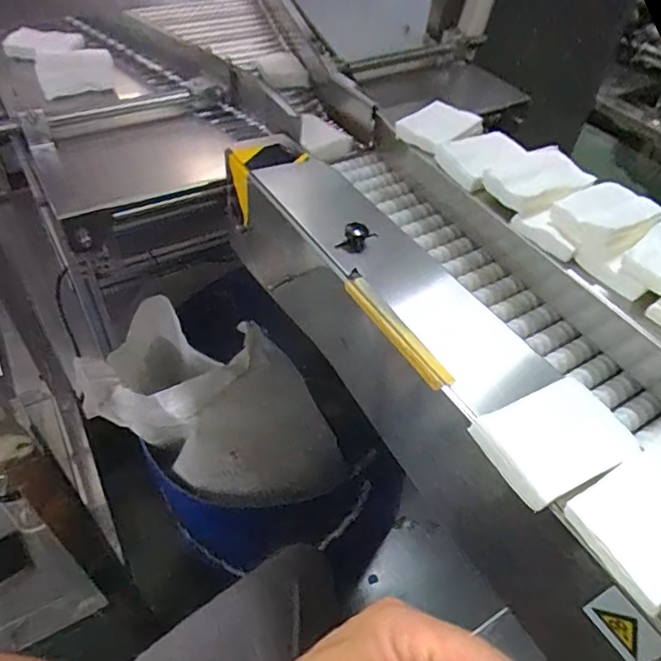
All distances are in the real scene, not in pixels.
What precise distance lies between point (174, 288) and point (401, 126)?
2.106 ft

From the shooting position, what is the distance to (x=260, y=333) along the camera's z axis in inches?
32.63

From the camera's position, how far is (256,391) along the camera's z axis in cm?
81.4

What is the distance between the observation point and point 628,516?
1.163 ft

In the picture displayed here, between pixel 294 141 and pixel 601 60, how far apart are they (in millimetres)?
922

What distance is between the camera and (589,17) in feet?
3.693

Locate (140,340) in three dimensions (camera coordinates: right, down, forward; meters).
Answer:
(-0.350, 0.019, 1.007)

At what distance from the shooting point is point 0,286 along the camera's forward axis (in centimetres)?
88.2

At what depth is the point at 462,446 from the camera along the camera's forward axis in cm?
96.1

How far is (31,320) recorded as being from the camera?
954mm

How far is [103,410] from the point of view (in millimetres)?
806

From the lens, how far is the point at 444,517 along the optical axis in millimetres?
973

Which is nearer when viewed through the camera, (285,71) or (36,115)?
(36,115)

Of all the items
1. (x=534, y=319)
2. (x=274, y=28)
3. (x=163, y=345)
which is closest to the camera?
(x=534, y=319)

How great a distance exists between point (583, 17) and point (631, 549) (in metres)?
1.148

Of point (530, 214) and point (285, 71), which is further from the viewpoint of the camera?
point (285, 71)

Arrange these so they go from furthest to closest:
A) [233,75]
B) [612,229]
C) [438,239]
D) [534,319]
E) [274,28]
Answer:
[274,28] > [233,75] > [438,239] > [534,319] > [612,229]

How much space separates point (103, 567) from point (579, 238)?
837 millimetres

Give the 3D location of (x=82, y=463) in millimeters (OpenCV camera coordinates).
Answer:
(-551, 296, 1213)

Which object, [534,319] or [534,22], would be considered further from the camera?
[534,22]

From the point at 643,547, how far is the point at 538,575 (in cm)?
66.1

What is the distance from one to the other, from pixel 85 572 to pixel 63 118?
2.226 ft

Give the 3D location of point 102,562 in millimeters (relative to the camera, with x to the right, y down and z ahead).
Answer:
(-365, 370, 872)
